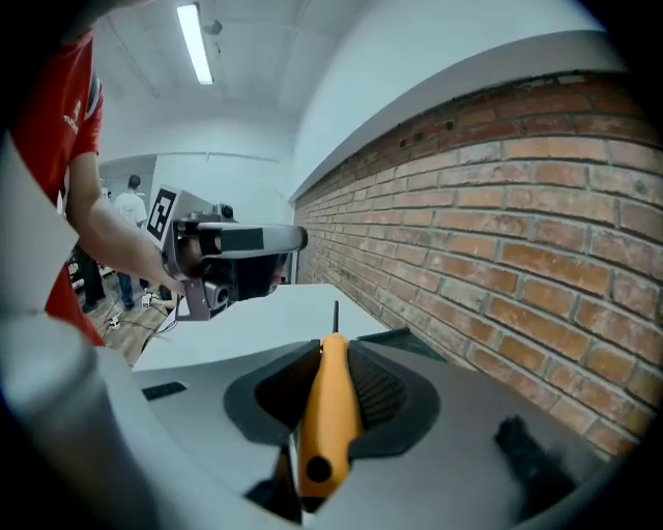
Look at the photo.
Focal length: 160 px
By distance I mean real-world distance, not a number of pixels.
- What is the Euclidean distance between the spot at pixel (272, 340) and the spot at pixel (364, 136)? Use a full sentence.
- The straight-line distance between the spot at pixel (272, 340) and the spot at pixel (364, 136) is 84.1 cm.
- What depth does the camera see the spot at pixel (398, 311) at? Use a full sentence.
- The z-distance from the camera to the spot at pixel (398, 311) is 51.3 cm.
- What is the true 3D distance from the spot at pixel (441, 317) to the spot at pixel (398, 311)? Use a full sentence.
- The spot at pixel (441, 317) and the spot at pixel (398, 311) sit about 16.7 cm from each other.
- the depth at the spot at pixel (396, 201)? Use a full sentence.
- The distance between the lens and the spot at pixel (396, 201) is 53.1 cm.
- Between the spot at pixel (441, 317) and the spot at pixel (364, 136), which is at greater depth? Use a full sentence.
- Between the spot at pixel (441, 317) and the spot at pixel (364, 136), the one lying at greater depth is the spot at pixel (364, 136).
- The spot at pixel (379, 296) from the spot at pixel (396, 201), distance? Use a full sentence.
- Between the spot at pixel (379, 296) and the spot at pixel (396, 201), the distance is 37.4 cm.
